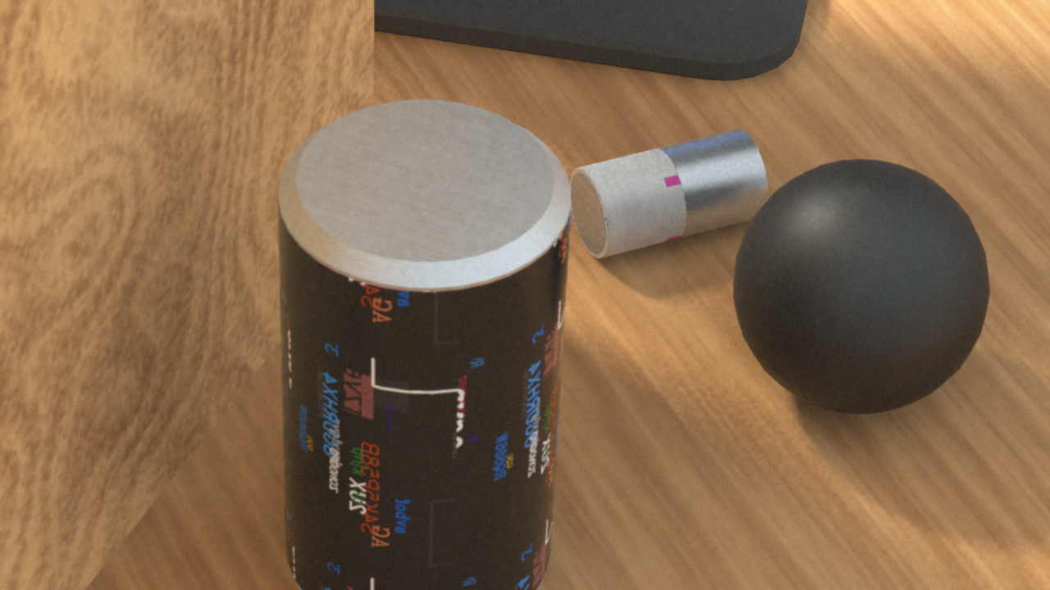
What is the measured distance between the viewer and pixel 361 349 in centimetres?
66.9

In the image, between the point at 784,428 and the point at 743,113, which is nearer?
the point at 784,428

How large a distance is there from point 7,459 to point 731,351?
8.73 inches

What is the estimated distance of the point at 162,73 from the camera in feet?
2.28

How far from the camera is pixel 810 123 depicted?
0.90 m

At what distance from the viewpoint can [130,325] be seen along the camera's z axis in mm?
721

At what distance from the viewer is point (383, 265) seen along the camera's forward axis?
65.5cm

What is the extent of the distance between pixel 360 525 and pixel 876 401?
0.15m

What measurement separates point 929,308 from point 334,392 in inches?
6.51

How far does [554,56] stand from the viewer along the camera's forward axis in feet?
3.00

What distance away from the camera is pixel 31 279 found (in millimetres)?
665

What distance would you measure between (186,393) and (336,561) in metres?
0.07

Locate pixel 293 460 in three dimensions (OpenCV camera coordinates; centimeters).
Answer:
(-5.5, 3.9, 71.4)

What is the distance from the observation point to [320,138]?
68.5cm

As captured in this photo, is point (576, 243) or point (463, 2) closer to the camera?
point (576, 243)

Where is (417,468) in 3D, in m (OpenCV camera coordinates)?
(-0.024, 0.040, 0.690)

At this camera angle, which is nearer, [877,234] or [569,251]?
[877,234]
